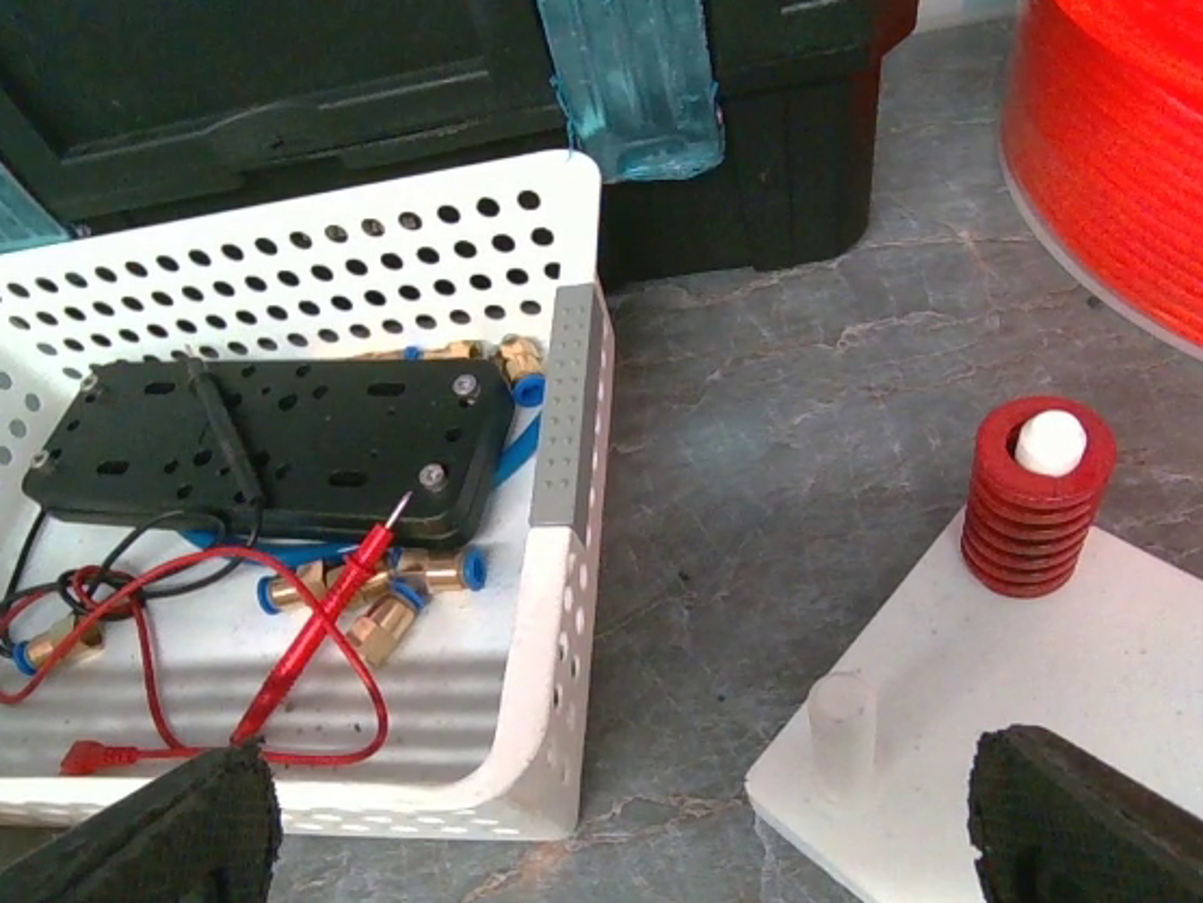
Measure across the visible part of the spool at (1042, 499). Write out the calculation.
Real size ≈ 2.9 cm
Edge pixels: (972, 473), (1093, 518)
Apparent size = √((1093 − 972)² + (518 − 473)²) = 129 px
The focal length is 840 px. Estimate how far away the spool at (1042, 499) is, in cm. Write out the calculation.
Distance from the camera = focal length × real size / apparent size = 840 × 2.9 / 129 = 18.9 cm
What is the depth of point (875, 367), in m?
0.299
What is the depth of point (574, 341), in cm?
22.6
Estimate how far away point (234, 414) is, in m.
0.325
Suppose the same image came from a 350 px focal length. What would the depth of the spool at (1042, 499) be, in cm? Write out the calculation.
Distance from the camera = focal length × real size / apparent size = 350 × 2.9 / 129 = 7.9 cm
